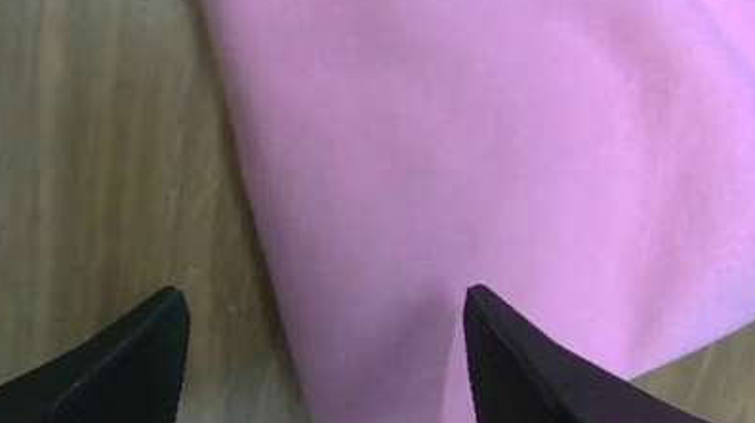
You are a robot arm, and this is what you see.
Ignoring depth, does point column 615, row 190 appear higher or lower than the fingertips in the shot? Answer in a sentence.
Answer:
In the shot, point column 615, row 190 appears higher than the fingertips.
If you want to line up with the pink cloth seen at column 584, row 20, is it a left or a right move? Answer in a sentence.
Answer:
To center on the pink cloth seen at column 584, row 20, the arm must translate right.
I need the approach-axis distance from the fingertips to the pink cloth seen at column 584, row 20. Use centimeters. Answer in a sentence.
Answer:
Measured along the approach axis, the fingertips are short of the pink cloth seen at column 584, row 20 by 5.7 cm.
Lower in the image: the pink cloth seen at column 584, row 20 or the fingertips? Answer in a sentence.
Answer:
In the image, the fingertips appear lower than the pink cloth seen at column 584, row 20.
